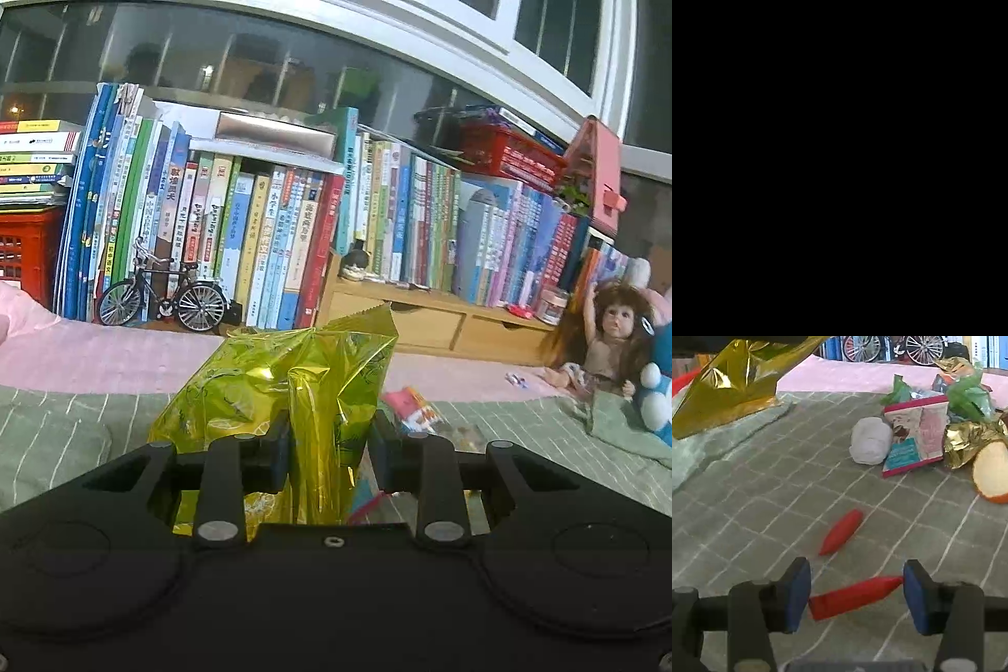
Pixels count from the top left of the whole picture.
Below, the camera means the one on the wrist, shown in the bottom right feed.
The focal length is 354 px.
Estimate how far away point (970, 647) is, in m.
0.06
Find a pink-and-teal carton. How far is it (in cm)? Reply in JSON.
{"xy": [915, 438], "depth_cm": 26.9}
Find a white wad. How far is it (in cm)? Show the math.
Position in the image: (871, 440)
Edges: (868, 465), (874, 416)
Size in the image = √((874 − 868)² + (465 − 416)²) = 49 px
Real size ≈ 4.2 cm
Distance = focal length × real size / size in the image = 354 × 4.2 / 49 = 30.3 cm
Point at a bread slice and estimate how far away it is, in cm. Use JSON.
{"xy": [998, 476], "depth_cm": 23.4}
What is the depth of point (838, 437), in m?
0.34
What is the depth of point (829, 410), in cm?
40.2
